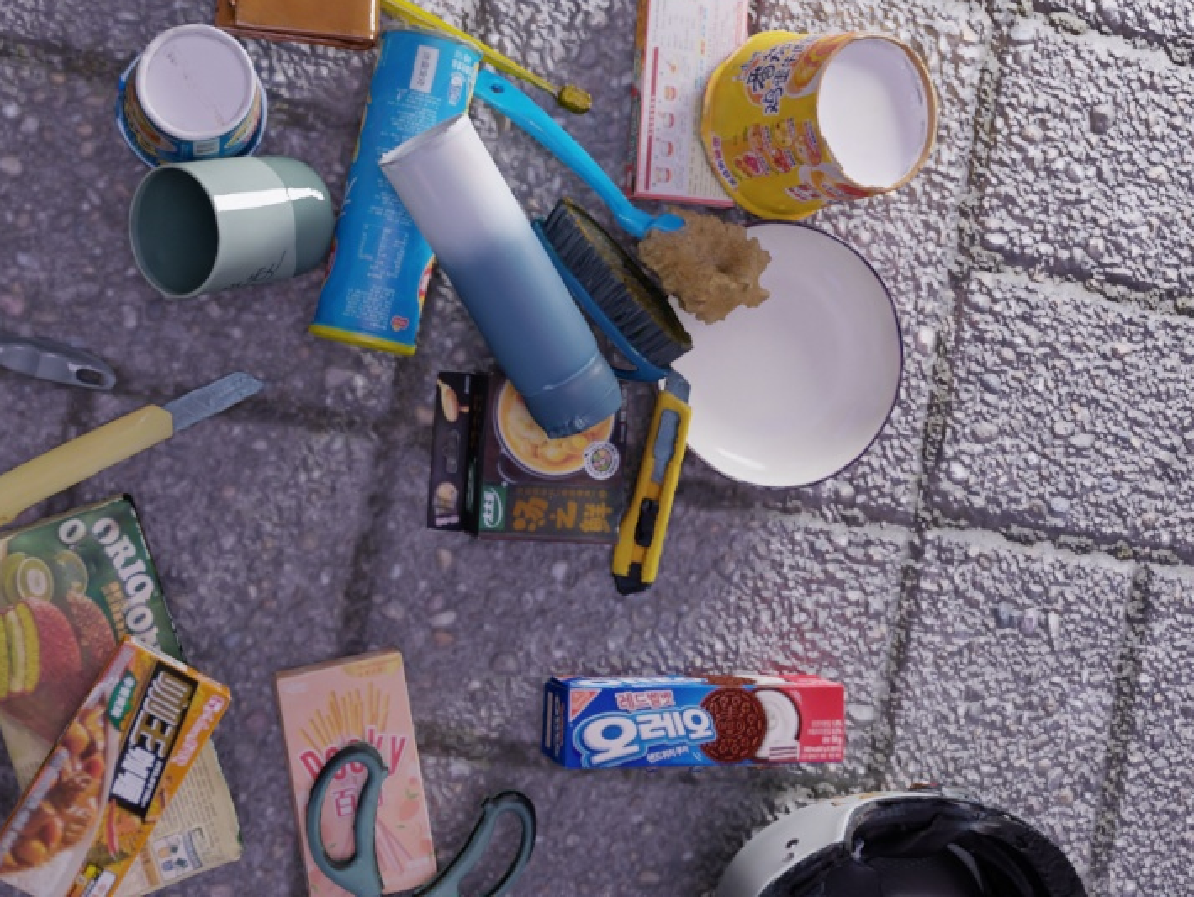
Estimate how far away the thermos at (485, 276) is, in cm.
98.7
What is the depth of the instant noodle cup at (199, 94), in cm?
97.1
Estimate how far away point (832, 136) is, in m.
1.02
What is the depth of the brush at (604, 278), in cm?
105.3
